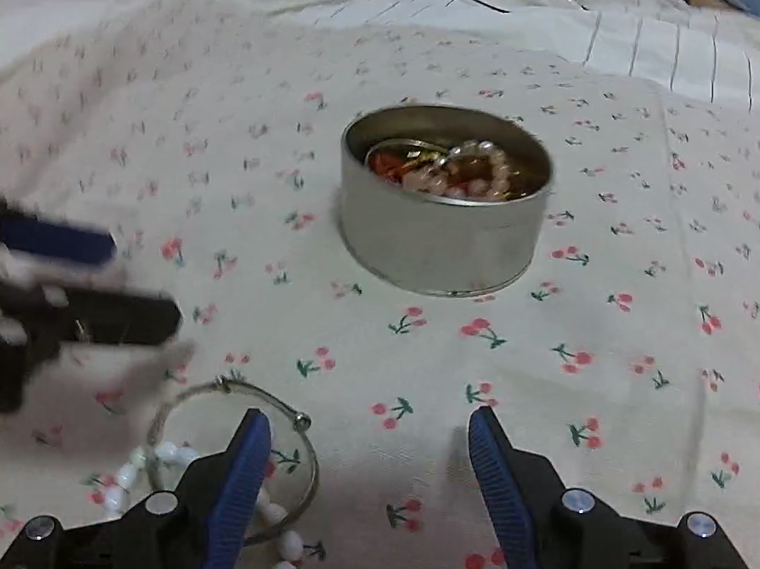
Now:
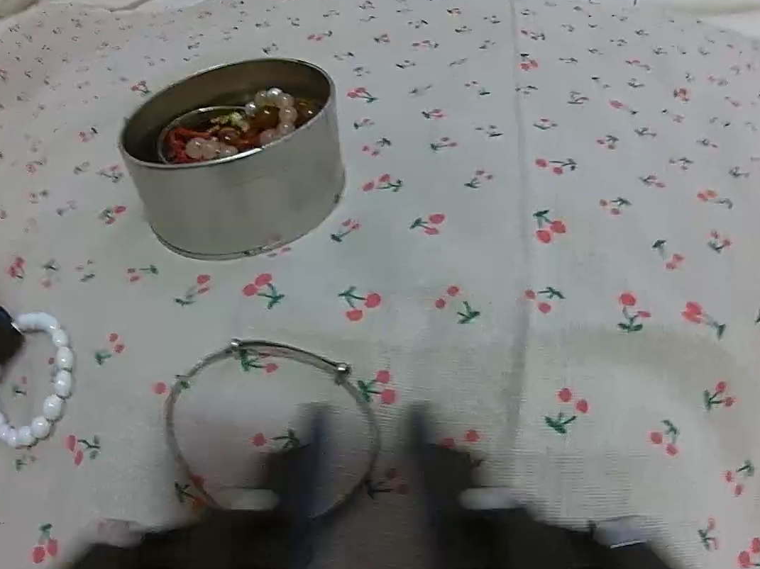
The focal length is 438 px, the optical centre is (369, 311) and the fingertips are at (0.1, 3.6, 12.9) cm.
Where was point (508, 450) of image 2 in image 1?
[686, 497]
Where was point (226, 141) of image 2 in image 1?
[446, 181]
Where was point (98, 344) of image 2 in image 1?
[300, 354]
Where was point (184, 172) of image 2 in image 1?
[424, 205]
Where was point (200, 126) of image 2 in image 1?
[400, 155]
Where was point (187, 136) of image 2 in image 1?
[392, 163]
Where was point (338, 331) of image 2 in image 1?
[559, 381]
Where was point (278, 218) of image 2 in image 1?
[486, 268]
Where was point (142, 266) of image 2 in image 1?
[345, 283]
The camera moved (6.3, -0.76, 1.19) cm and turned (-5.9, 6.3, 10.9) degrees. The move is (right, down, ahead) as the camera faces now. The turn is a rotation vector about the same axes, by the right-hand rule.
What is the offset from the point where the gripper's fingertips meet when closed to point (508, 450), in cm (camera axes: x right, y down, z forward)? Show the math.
In image 1: (686, 497)
Lens distortion: too large to triangulate
Estimated depth ≈ 11.2 cm
Right of the camera ≈ 3.8 cm
Down from the camera ≈ 3.8 cm
From the fingertips = (right, down, depth) - fingertips = (3.8, 3.8, 11.2) - (0.1, 3.6, 12.9) = (3.7, 0.2, -1.7) cm
Between the fingers? maybe
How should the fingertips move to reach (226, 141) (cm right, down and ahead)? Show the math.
In image 1: (446, 181)
Lens distortion: too large to triangulate
Estimated depth ≈ 18.2 cm
Right of the camera ≈ -6.6 cm
Down from the camera ≈ -7.8 cm
From the fingertips = (right, down, depth) - fingertips = (-6.6, -7.8, 18.2) - (0.1, 3.6, 12.9) = (-6.7, -11.4, 5.3) cm
Between the fingers? no
